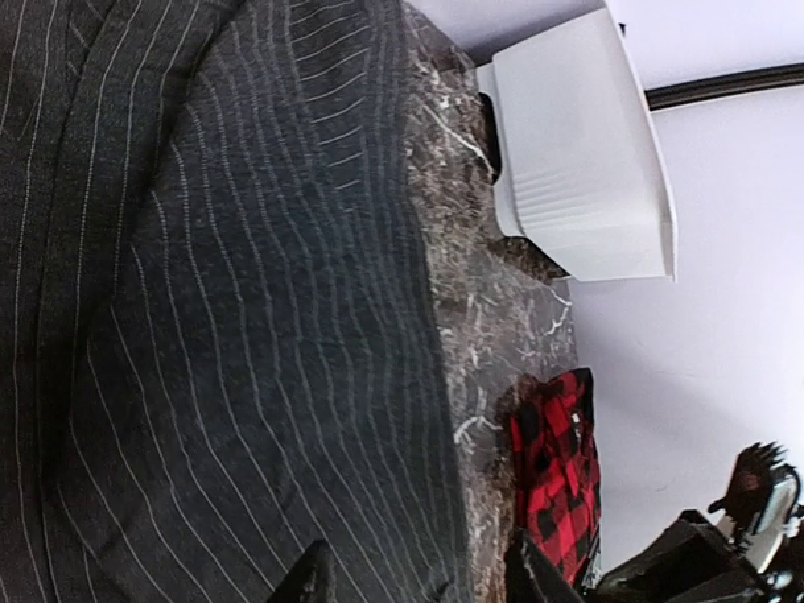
Q: Must the end effector translate rightward to align with the pinstripe cloth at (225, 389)?
A: No.
Q: What distance along the pointing axis separates the jaws from the pinstripe cloth? A rough figure will do.
A: Around 2 inches.
